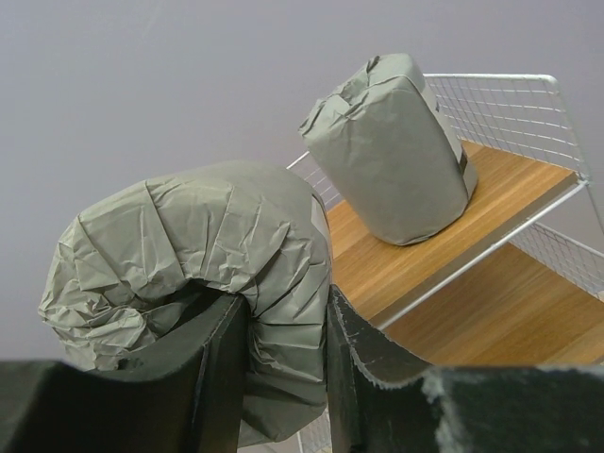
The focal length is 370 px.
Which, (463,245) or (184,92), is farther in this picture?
(184,92)

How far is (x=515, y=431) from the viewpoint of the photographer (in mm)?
30

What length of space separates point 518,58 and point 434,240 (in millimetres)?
301

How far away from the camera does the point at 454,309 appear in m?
0.419

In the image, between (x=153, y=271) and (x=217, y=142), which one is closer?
(x=153, y=271)

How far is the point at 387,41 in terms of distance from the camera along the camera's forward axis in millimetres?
405

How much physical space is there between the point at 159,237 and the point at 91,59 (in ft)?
1.202

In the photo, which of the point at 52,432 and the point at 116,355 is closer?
the point at 52,432

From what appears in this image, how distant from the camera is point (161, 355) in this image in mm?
76

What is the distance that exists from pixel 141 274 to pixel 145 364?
0.055m

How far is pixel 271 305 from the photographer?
0.401 feet

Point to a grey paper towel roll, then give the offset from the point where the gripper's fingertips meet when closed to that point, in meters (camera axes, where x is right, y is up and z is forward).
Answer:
(189,256), offset (-0.030, 0.016, -0.030)

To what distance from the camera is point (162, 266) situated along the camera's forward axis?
11.7cm

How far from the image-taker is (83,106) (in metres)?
0.398

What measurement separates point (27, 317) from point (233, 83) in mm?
428

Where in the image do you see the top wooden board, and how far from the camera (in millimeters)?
[510,189], 258 millimeters

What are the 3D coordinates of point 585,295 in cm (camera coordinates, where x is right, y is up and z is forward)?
(25.7, -6.1, 33.7)

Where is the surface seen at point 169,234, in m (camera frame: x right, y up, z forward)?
(-0.044, -0.002, 0.118)

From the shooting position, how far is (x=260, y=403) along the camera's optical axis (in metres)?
0.128
